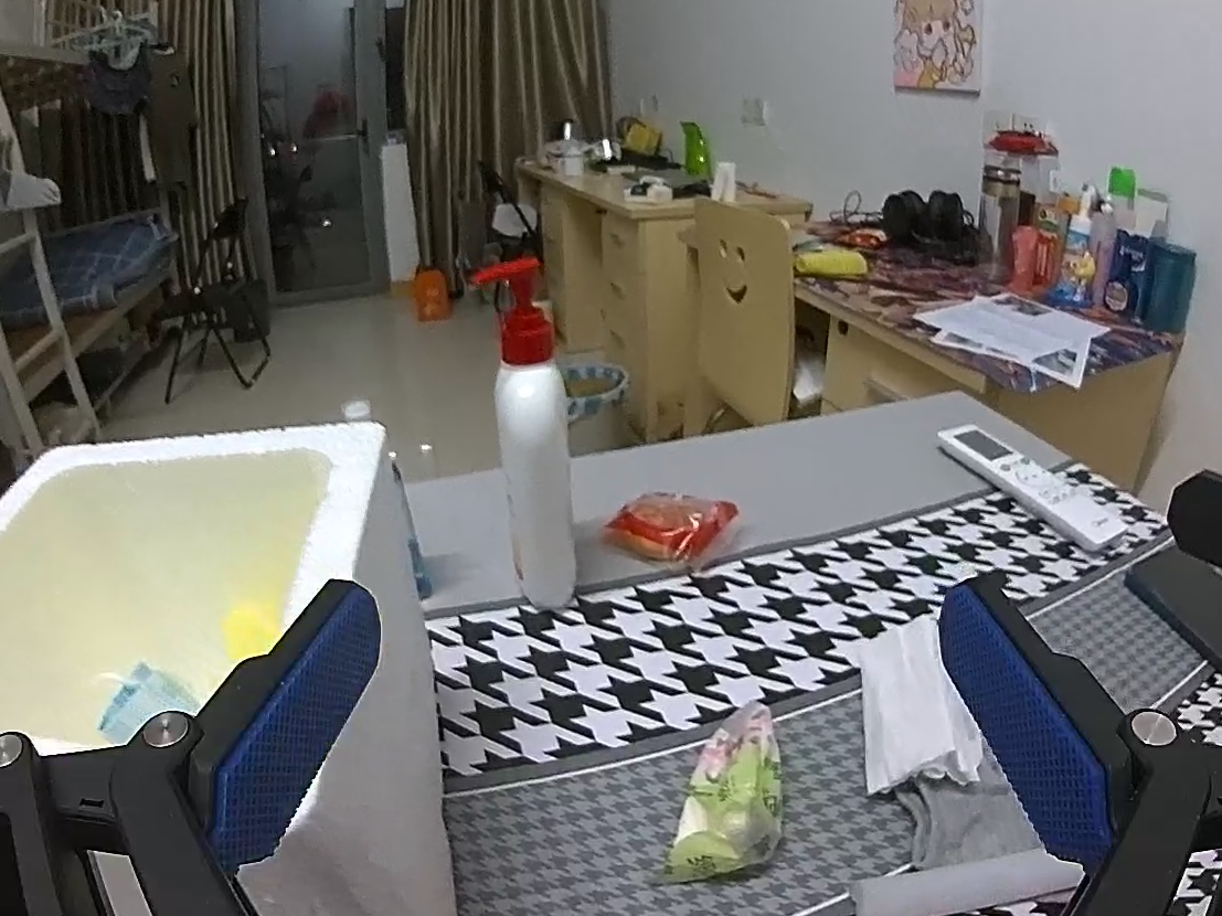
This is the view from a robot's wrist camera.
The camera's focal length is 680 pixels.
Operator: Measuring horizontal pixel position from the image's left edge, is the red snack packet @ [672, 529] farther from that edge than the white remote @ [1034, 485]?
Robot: no
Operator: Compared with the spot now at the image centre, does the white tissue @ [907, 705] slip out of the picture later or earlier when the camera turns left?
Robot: earlier
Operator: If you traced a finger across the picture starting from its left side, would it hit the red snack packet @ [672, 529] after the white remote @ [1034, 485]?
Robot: no
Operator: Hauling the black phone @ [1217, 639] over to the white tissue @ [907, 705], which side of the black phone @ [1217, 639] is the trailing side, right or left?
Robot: right
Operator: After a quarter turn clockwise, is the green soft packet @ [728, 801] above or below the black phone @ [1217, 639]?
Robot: above
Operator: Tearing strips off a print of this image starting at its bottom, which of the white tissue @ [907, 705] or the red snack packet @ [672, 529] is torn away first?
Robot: the white tissue
